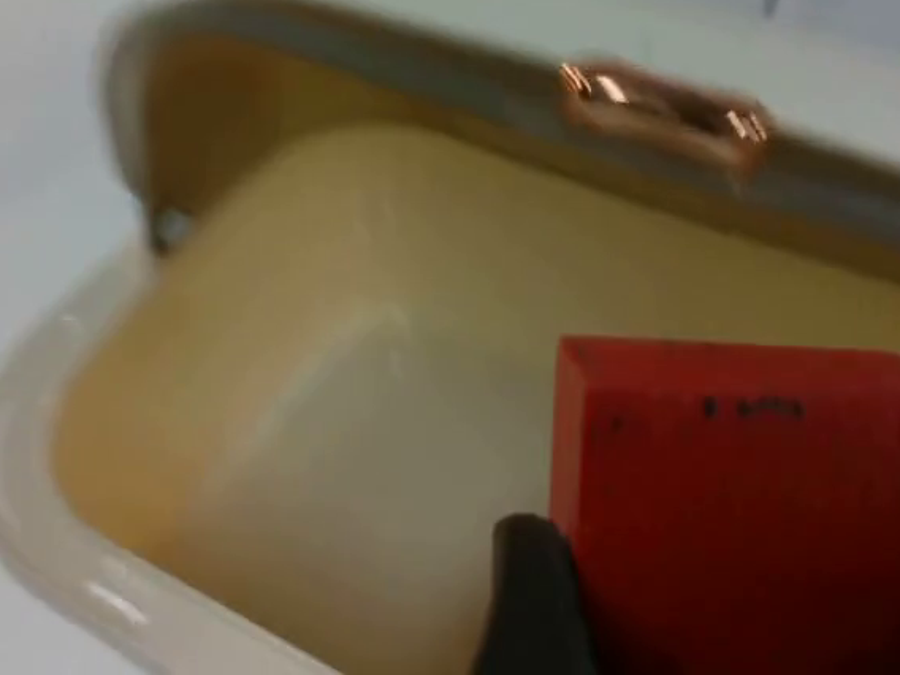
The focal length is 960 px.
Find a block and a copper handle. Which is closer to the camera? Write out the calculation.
Block: at (734, 503), depth ≈ 10.3 cm
Copper handle: at (666, 103), depth ≈ 22.5 cm
Depths: 10.3 < 22.5
Closer to the camera: block
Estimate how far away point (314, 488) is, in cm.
43.6
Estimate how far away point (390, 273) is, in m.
0.474
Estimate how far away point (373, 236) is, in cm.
45.6
